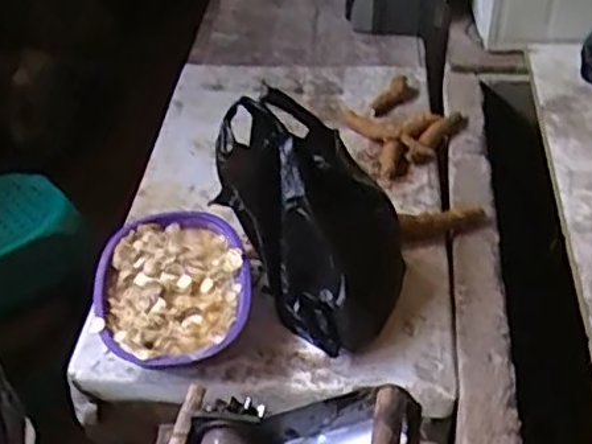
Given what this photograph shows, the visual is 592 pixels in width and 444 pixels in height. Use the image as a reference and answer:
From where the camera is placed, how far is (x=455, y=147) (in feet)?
4.685

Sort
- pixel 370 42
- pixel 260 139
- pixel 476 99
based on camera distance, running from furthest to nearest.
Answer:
pixel 370 42, pixel 476 99, pixel 260 139

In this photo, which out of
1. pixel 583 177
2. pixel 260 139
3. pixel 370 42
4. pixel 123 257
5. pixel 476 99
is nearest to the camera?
pixel 260 139

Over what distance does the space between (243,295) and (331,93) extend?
0.666 meters

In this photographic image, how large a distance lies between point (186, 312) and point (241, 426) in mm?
384

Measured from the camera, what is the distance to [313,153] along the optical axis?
3.394 feet

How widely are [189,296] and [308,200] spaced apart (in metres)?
0.225

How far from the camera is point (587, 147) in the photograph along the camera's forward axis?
1.400 metres

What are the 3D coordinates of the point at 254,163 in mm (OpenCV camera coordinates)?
(-55, -78, 1011)

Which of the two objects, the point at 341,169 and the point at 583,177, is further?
the point at 583,177

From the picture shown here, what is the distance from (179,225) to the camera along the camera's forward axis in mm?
1197

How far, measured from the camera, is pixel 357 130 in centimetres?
147.8

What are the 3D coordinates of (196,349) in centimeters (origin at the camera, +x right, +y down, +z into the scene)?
(-13.2, 16.9, 100.6)

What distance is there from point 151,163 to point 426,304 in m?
0.587

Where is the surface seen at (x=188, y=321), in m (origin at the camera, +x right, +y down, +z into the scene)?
(-0.147, 0.136, 1.039)

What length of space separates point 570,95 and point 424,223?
0.509 meters

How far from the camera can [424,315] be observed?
1.124 m

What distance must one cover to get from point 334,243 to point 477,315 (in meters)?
0.274

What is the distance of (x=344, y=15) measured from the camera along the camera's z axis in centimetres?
173.9

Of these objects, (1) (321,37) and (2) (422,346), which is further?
(1) (321,37)

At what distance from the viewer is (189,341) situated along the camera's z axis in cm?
100.9

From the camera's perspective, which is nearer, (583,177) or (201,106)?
(583,177)

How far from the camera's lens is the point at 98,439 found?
1.146m
